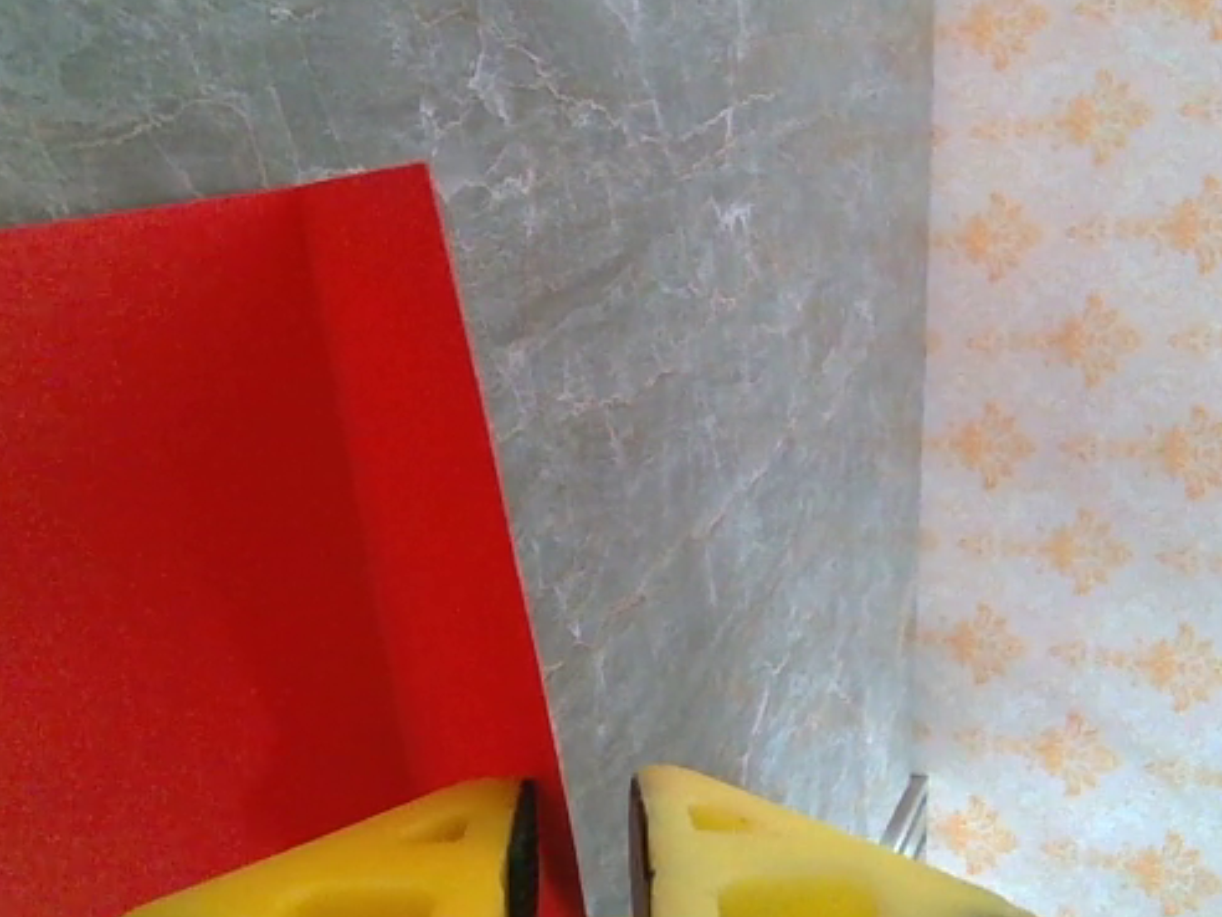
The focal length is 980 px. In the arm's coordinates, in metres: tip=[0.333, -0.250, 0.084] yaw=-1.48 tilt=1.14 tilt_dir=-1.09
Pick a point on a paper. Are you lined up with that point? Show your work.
Paper: at (117, 557)
Where the gripper would land if it went straight down: (162, 725)
Gap right in the picture ≈ -0.004 m
Gap up in the picture ≈ 0.022 m
Picture right, in the arm's axes = (cos(yaw), sin(yaw)) = (cos(-1.48), sin(-1.48)) = (0.091, -0.996)
Picture up, in the arm's axes = (-sin(yaw), cos(yaw)) = (0.996, 0.091)
Move = gap right × picture right + gap up × picture up = -0.004 × (0.091, -0.996) + 0.022 × (0.996, 0.091) = (0.022, 0.006) m
New position = tip + move = (0.333, -0.250) + (0.022, 0.006) = (0.355, -0.244) m
Distance to move = √(0.022² + 0.006²) = 0.023 m
Lined up (within 0.02 m)? 0.023 ≥ 0.02, so no
